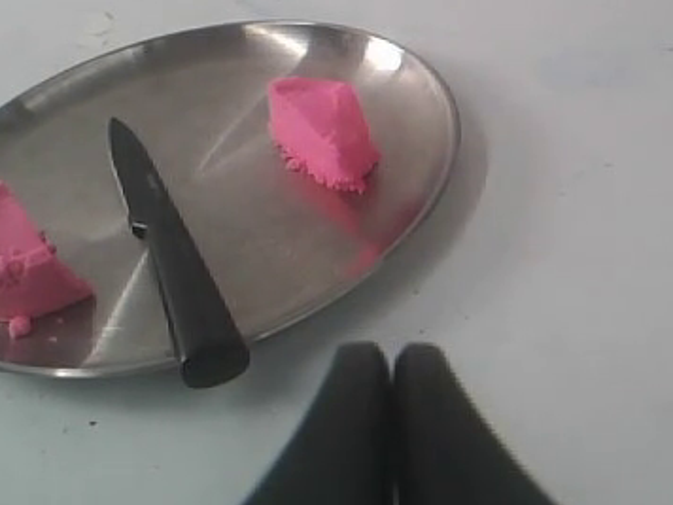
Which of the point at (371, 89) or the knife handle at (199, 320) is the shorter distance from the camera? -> knife handle at (199, 320)
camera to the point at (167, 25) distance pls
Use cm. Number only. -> 59.7
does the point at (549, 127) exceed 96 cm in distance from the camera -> no
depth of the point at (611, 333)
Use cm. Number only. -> 33.0
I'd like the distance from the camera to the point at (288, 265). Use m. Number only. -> 0.392
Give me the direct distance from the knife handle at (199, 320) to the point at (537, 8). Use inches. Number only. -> 11.5
